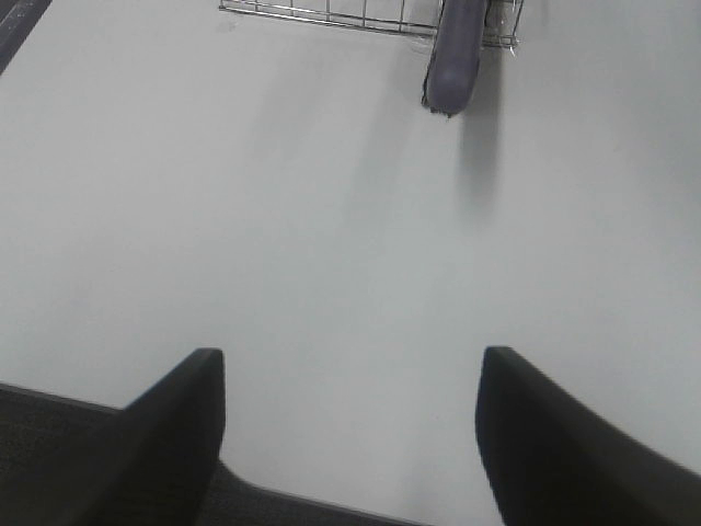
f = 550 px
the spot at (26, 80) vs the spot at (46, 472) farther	the spot at (26, 80)
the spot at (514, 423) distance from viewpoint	0.099 m
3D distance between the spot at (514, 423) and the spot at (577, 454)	0.022 m
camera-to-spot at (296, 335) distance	0.365 m
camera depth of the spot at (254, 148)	0.457 m
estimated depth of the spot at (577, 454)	0.078 m
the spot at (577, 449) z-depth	0.079 m
